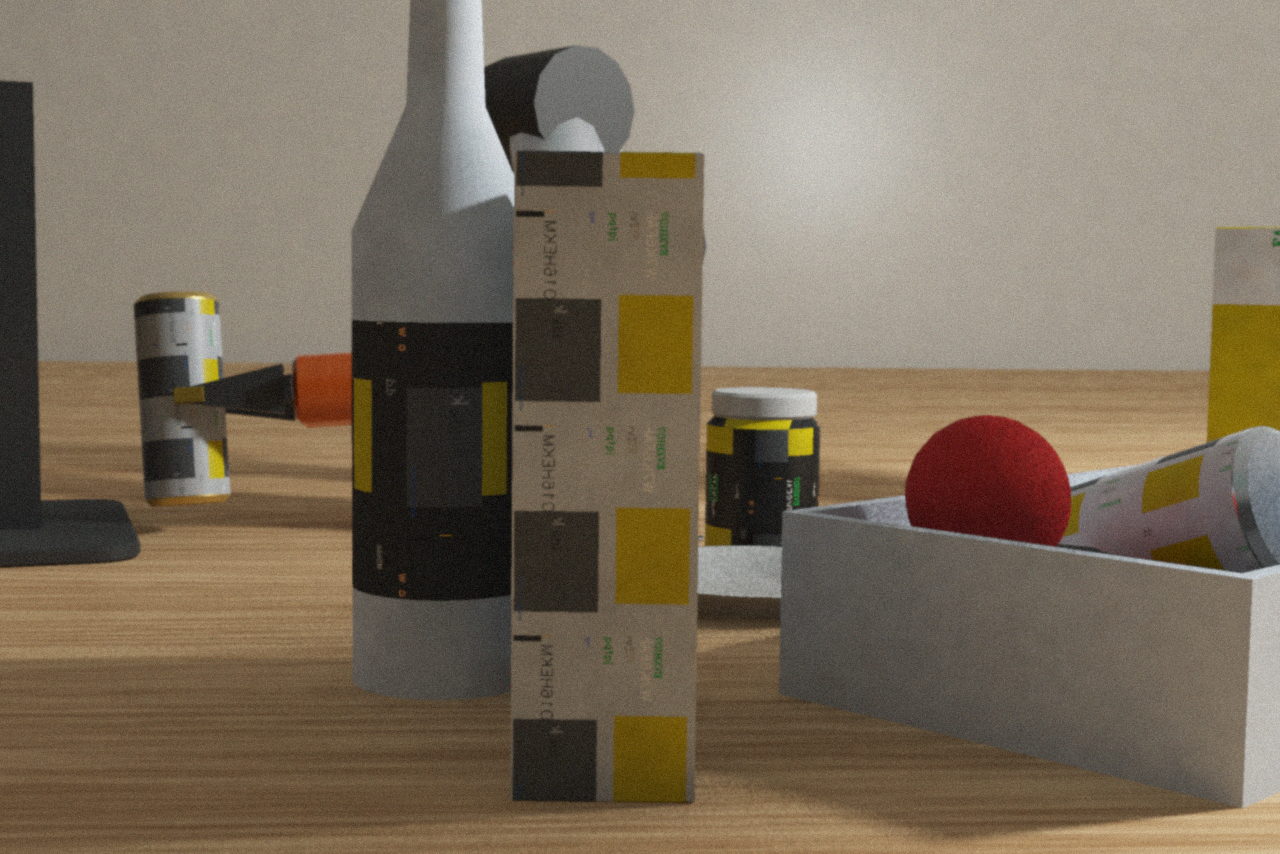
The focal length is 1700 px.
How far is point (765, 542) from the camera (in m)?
0.990
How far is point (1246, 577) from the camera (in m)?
0.549
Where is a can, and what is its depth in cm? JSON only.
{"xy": [168, 426], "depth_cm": 106.6}
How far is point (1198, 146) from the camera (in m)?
3.218
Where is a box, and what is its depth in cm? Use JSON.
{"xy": [605, 474], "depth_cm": 53.9}
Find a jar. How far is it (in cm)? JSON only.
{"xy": [759, 463], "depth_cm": 98.6}
